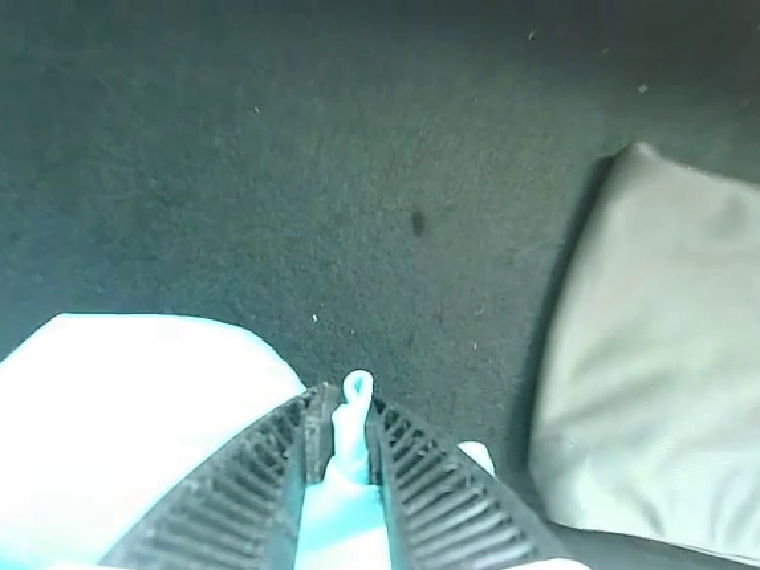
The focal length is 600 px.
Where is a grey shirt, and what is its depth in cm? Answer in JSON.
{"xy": [675, 399], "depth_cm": 25.7}
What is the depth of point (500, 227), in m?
0.265
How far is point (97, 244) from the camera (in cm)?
26.4
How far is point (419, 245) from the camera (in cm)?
26.5
